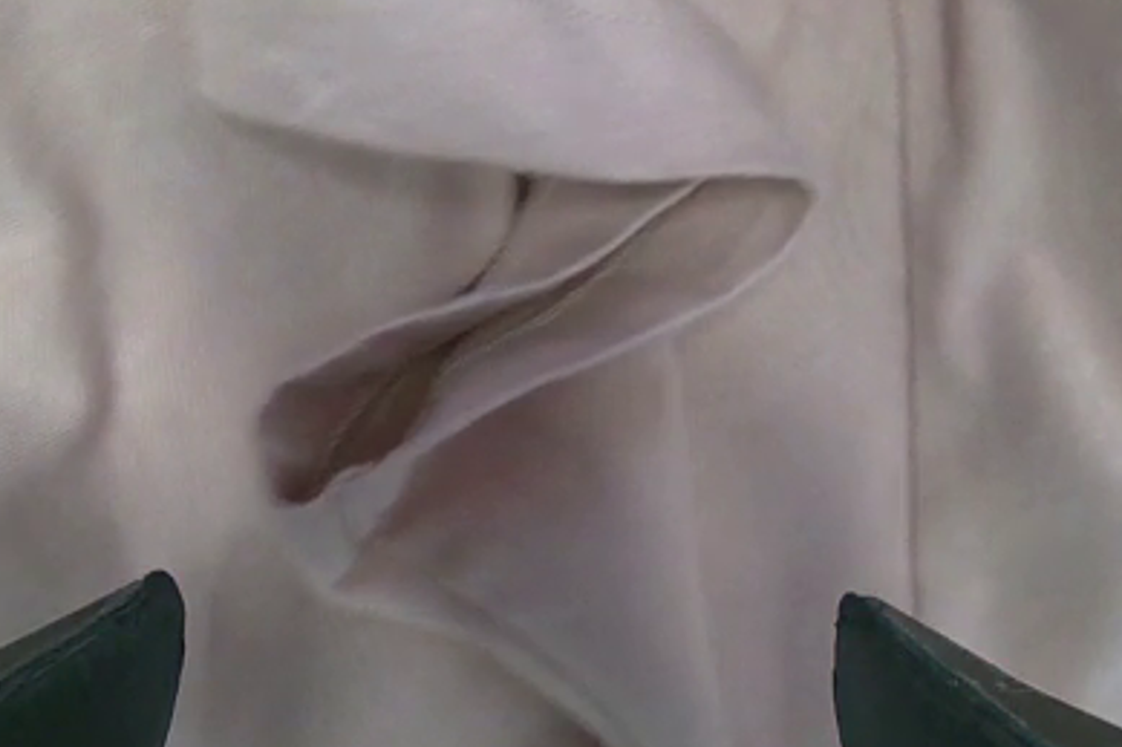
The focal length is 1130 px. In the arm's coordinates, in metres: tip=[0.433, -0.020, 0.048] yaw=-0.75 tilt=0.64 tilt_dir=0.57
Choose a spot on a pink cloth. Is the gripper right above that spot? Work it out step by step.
Pink cloth: pixel (523, 387)
Going straight down, the gripper lands at: (486, 562)
Error right in the image ≈ 0.004 m
Error up in the image ≈ 0.028 m
Image right, in the arm's axes = (cos(yaw), sin(yaw)) = (cos(-0.75), sin(-0.75)) = (0.732, -0.682)
Image up, in the arm's axes = (-sin(yaw), cos(yaw)) = (0.682, 0.732)
Move = error right × image right + error up × image up = 0.004 × (0.732, -0.682) + 0.028 × (0.682, 0.732) = (0.022, 0.018) m
New position = tip + move = (0.433, -0.020) + (0.022, 0.018) = (0.455, -0.002) m
Length of the move = √(0.022² + 0.018²) = 0.028 m
Lined up (within 0.02 m)? 0.028 ≥ 0.02, so no
